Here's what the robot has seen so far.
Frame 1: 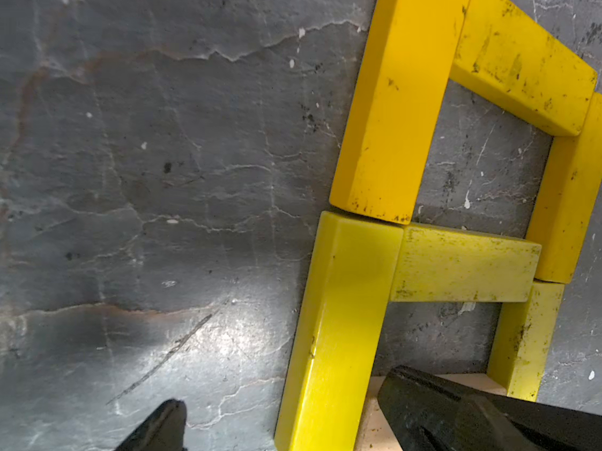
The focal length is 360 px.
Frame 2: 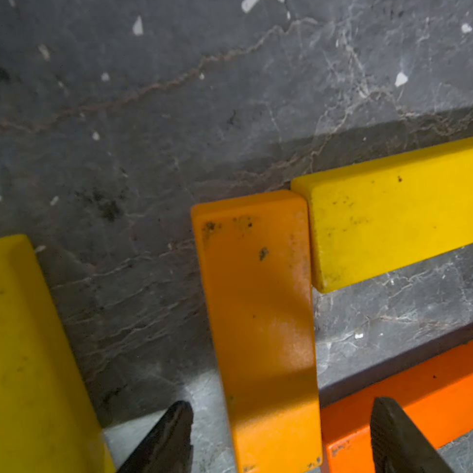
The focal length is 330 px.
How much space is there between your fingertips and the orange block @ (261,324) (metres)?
0.031 m
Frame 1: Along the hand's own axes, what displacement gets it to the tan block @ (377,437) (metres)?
0.023 m to the right, then 0.055 m down, then 0.033 m forward
